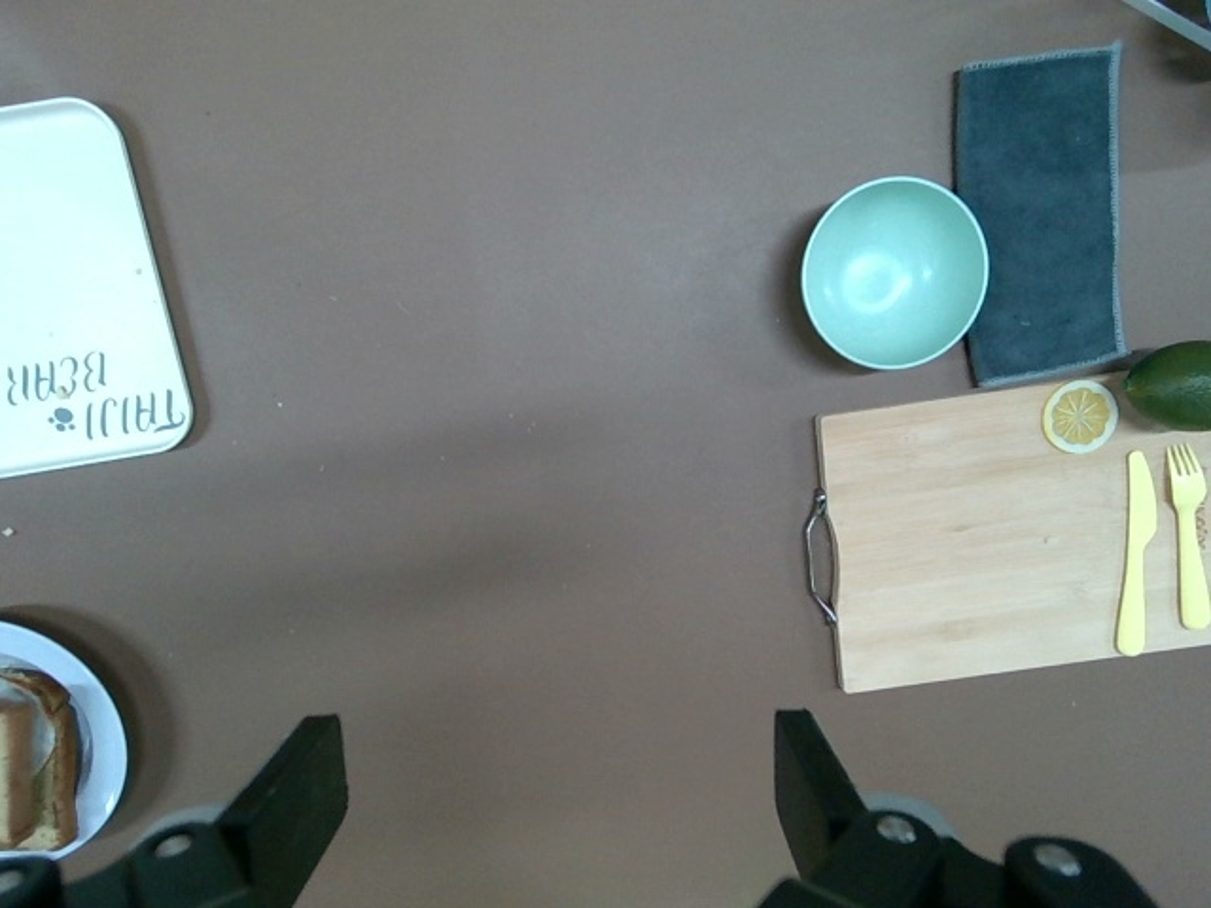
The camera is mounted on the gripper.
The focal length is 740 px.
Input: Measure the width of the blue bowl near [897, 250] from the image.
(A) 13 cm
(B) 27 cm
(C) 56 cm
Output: A
